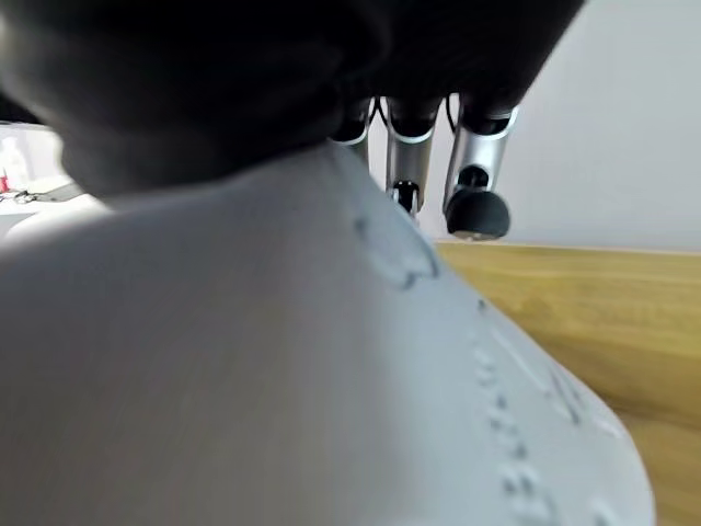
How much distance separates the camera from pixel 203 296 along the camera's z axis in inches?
2.42

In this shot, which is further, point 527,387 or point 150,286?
point 527,387

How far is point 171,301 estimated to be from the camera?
6.1 cm

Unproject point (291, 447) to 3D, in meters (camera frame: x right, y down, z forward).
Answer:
(-0.005, 0.019, 0.040)

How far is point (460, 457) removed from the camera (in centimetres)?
4.8

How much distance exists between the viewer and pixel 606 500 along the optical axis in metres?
0.071

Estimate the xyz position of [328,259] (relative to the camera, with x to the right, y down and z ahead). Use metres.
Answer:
(-0.002, -0.004, 0.070)

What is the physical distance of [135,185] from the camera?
6.5cm

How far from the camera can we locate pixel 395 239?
0.084m

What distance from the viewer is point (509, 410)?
63 mm

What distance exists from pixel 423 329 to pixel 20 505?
2.64 inches

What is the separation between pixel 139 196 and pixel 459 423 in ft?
0.230

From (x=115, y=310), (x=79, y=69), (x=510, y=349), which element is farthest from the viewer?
(x=510, y=349)

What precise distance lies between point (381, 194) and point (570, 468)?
2.83 inches

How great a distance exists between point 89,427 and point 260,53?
4.7 centimetres

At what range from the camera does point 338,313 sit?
6.5 centimetres

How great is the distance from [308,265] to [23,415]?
0.053m

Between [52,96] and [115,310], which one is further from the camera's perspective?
[115,310]

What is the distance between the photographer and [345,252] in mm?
73

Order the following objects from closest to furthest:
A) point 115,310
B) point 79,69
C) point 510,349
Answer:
point 79,69 → point 115,310 → point 510,349

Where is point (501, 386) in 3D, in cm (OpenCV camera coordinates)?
(3.6, 2.3, 7.6)

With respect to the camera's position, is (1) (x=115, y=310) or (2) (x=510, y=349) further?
(2) (x=510, y=349)

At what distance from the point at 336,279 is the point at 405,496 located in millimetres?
39
